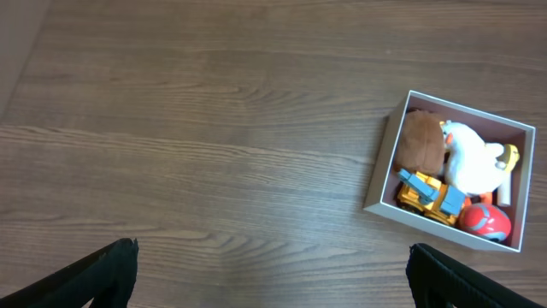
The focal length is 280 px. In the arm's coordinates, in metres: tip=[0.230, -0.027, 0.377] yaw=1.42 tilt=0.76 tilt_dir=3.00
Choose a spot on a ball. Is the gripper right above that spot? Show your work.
Ball: at (483, 221)
Going straight down, the gripper lands at: (277, 243)
Gap right in the picture ≈ 0.287 m
Gap up in the picture ≈ 0.033 m
Picture right, in the arm's axes = (cos(yaw), sin(yaw)) = (cos(1.42), sin(1.42)) = (0.150, 0.989)
Picture up, in the arm's axes = (-sin(yaw), cos(yaw)) = (-0.989, 0.150)
Move = gap right * picture right + gap up * picture up = 0.287 * (0.150, 0.989) + 0.033 * (-0.989, 0.150) = (0.010, 0.289) m
Target = tip + move = (0.230, -0.027) + (0.010, 0.289) = (0.240, 0.262) m
Length of the move = sqrt(0.010^2 + 0.289^2) = 0.289 m
Lined up (within 0.02 m)? 0.289 >= 0.02, so no
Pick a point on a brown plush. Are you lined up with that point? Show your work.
Brown plush: at (420, 145)
Going straight down, the gripper lands at: (277, 243)
Gap right in the picture ≈ 0.216 m
Gap up in the picture ≈ 0.144 m
Picture right, in the arm's axes = (cos(yaw), sin(yaw)) = (cos(1.42), sin(1.42)) = (0.150, 0.989)
Picture up, in the arm's axes = (-sin(yaw), cos(yaw)) = (-0.989, 0.150)
Move = gap right * picture right + gap up * picture up = 0.216 * (0.150, 0.989) + 0.144 * (-0.989, 0.150) = (-0.110, 0.235) m
Target = tip + move = (0.230, -0.027) + (-0.110, 0.235) = (0.120, 0.208) m
Length of the move = sqrt((-0.110)^2 + 0.235^2) = 0.259 m
Lined up (within 0.02 m)? 0.259 >= 0.02, so no
